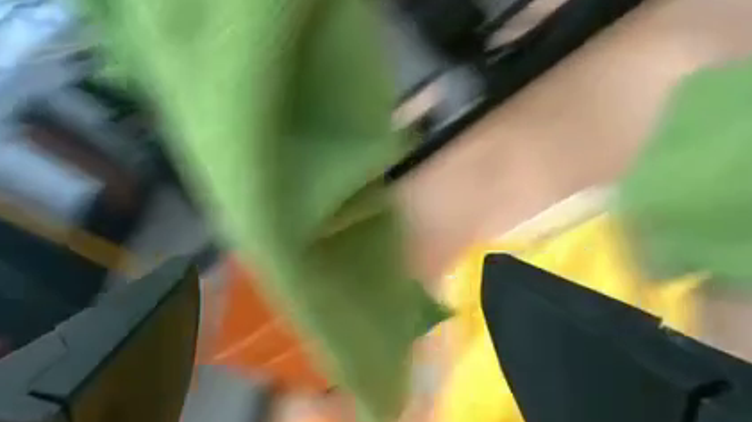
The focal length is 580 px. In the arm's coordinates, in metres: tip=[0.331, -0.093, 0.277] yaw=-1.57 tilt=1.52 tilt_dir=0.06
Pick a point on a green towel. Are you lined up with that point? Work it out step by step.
Green towel: at (745, 190)
Going straight down, the gripper lands: below the picture
Error right in the picture ≈ 0.110 m
Error up in the picture ≈ 0.227 m
Picture right, in the arm's axes = (cos(yaw), sin(yaw)) = (cos(-1.57), sin(-1.57)) = (0.001, -1.000)
Picture up, in the arm's axes = (-sin(yaw), cos(yaw)) = (1.000, 0.001)
Move = error right × picture right + error up × picture up = 0.110 × (0.001, -1.000) + 0.227 × (1.000, 0.001) = (0.227, -0.110) m
Goal = tip + move = (0.331, -0.093) + (0.227, -0.110) = (0.558, -0.203) m
Length of the move = √(0.227² + (-0.110)²) = 0.252 m
Lined up (within 0.02 m)? 0.252 ≥ 0.02, so no
